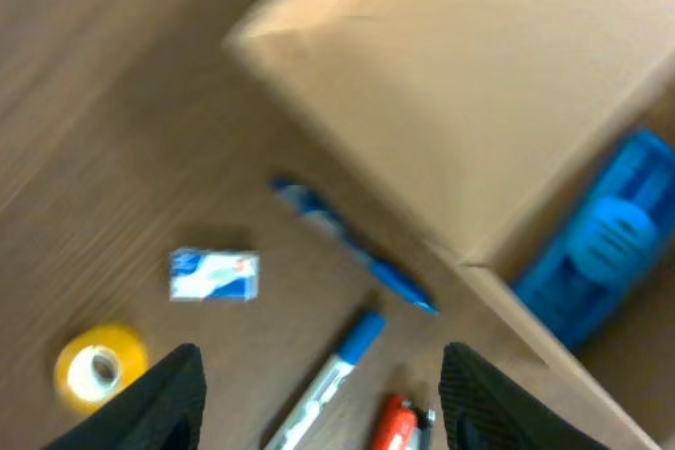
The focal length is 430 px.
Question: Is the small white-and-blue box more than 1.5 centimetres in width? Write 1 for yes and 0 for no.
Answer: 1

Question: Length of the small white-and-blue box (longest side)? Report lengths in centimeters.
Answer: Around 5.6 centimetres

